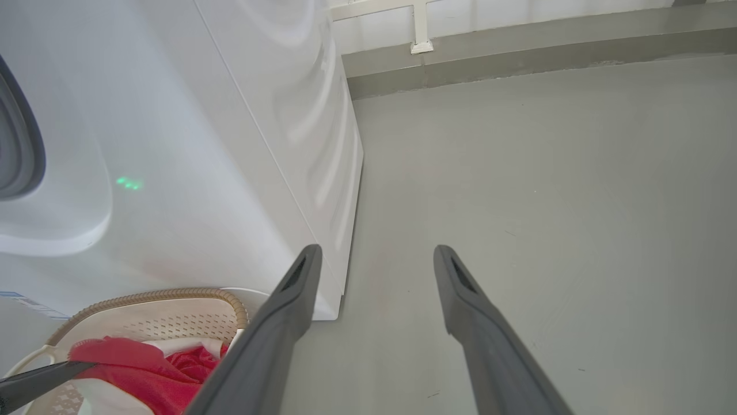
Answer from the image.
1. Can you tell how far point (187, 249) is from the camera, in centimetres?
28.8cm
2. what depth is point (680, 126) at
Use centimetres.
54.4cm
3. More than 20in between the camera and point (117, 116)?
no
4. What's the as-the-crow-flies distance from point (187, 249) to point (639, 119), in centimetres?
85.6cm
